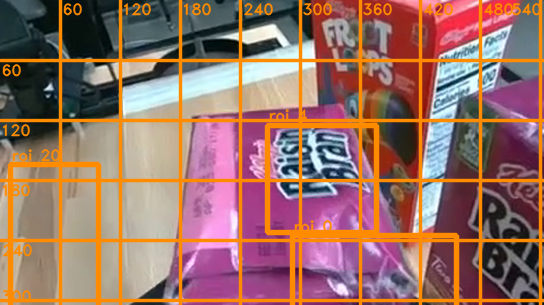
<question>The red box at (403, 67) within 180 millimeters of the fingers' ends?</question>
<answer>Yes.</answer>
